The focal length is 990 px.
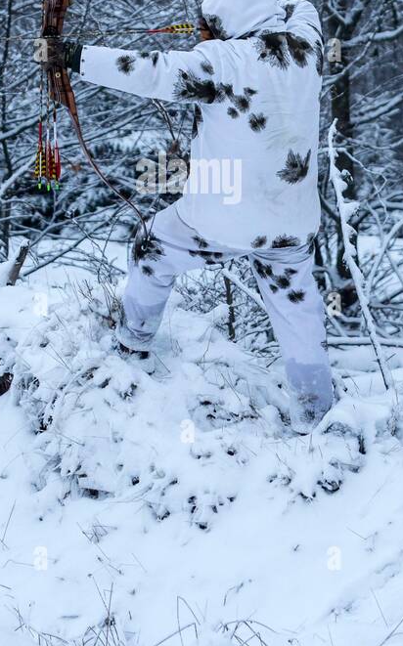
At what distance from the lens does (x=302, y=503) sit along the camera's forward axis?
3.54 meters

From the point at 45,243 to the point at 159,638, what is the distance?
7.42m

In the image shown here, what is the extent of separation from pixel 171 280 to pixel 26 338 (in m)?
0.75

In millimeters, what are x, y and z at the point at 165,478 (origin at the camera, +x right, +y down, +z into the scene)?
(-134, 575, 3756)

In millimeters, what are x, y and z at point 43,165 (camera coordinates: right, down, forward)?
(-631, -628, 3886)

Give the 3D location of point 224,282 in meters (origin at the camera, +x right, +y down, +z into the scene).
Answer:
(0.14, -0.24, 5.86)

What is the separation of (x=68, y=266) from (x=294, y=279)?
5773 mm

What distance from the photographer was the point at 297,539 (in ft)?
11.2

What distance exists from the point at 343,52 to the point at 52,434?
5.37m

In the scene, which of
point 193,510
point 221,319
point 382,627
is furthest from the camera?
point 221,319

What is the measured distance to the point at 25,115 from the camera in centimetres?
955

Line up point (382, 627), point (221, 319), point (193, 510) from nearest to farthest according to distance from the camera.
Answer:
point (382, 627) → point (193, 510) → point (221, 319)

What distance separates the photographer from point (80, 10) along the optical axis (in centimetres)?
885

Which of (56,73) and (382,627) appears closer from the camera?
(382,627)

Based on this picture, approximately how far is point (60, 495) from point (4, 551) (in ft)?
1.03

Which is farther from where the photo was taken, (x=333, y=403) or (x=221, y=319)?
(x=221, y=319)

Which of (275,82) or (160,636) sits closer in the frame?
(160,636)

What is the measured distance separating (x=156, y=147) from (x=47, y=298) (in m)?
5.59

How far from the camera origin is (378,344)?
4299 millimetres

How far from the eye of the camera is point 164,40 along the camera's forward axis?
29.3 ft

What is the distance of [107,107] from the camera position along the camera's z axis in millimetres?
9704

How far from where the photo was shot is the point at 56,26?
3.60 metres

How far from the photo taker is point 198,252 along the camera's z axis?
13.2 feet
